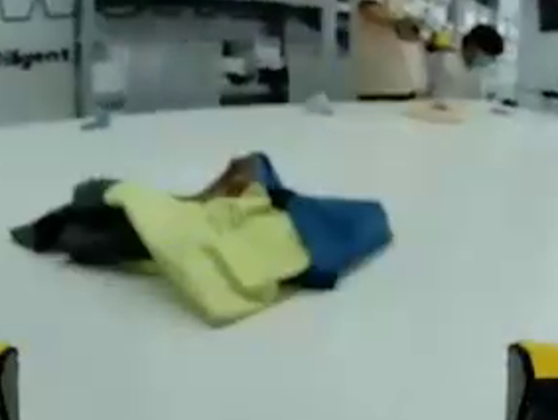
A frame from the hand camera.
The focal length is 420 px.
<question>Which is the more distant of the surface at (403,127) and the surface at (66,81)?</question>
<answer>the surface at (66,81)</answer>
<question>What's the spatial distance between the surface at (403,127) and the surface at (290,142)? (in m)</question>
<answer>0.372 metres</answer>
<question>How far apart, point to point, are the surface at (69,267) and the surface at (521,62)? (in m)</question>
<answer>5.456 metres</answer>
<question>Estimate the distance from the camera to the surface at (117,350). (in m)</question>
<answer>0.236 metres</answer>
